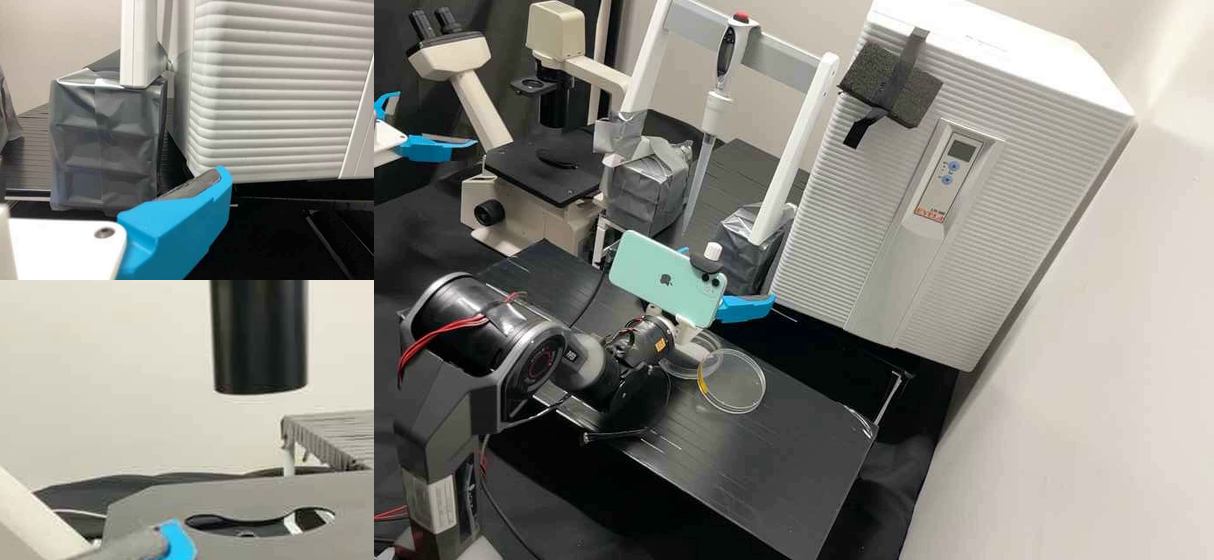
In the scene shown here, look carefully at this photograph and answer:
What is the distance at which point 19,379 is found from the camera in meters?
1.267

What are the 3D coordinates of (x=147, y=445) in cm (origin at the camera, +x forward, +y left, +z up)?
(129.7, 9.2, -5.9)

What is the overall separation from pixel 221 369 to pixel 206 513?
10.1 centimetres

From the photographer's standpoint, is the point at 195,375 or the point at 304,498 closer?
the point at 304,498

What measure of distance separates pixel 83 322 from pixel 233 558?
104.5cm

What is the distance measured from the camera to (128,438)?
1296 mm

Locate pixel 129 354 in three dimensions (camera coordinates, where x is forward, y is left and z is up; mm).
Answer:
(1261, 129, 149)

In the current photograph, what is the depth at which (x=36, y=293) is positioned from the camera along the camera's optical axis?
123.5 centimetres

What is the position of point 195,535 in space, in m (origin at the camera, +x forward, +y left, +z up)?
(0.306, -0.005, -0.064)

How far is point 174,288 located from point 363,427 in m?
0.645

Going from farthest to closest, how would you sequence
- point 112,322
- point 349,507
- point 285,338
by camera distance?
point 112,322, point 349,507, point 285,338

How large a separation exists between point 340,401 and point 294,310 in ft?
3.422

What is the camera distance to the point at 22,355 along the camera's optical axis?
1.257 metres

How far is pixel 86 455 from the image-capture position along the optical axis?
1303 millimetres

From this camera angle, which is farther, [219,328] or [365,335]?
[365,335]

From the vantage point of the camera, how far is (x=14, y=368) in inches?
49.67

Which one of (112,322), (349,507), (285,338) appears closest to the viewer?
(285,338)

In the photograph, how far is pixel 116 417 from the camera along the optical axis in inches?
50.64

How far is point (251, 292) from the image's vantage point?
26.6 cm

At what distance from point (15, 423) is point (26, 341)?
0.644ft

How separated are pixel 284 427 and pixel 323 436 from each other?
0.151m

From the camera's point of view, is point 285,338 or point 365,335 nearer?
point 285,338

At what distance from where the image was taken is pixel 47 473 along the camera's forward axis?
4.306 ft
